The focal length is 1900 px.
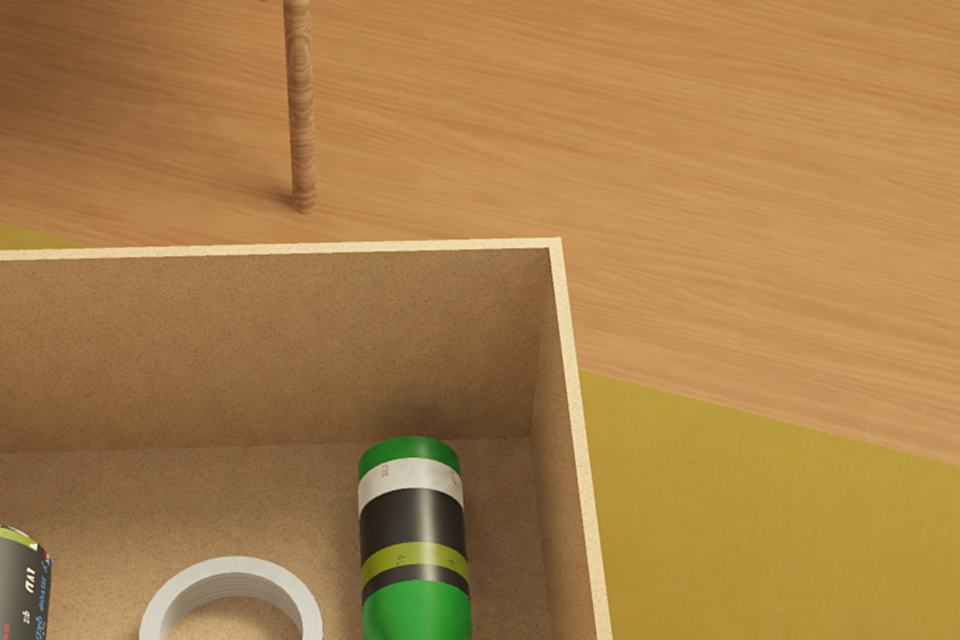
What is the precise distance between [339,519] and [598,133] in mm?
1310

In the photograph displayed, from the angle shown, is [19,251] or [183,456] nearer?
[19,251]

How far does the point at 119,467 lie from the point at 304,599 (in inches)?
6.04

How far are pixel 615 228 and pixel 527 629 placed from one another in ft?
4.02

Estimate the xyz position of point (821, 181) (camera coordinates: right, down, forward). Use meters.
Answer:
(0.411, -0.167, 2.287)

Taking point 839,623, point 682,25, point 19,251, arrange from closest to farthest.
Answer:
1. point 19,251
2. point 839,623
3. point 682,25

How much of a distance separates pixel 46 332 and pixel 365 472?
18.8 cm

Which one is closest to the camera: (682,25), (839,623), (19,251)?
(19,251)

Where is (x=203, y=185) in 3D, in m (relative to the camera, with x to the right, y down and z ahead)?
(-0.326, -0.159, 2.242)

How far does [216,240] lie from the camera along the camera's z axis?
2187 millimetres

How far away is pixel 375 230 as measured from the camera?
7.240ft

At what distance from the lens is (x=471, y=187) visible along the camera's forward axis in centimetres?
225.7

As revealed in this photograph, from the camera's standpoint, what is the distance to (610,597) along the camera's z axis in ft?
3.48

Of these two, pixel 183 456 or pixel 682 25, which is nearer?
pixel 183 456

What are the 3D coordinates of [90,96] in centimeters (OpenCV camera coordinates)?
(-47.7, -27.4, 233.1)

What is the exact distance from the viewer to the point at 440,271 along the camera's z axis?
100.4 centimetres

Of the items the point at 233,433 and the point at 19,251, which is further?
the point at 233,433

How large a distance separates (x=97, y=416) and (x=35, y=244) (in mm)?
180

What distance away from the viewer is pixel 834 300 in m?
2.17

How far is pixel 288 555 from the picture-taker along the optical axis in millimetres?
1063

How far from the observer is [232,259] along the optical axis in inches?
38.80

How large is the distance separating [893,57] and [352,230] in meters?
0.75

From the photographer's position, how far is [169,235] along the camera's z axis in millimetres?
2189
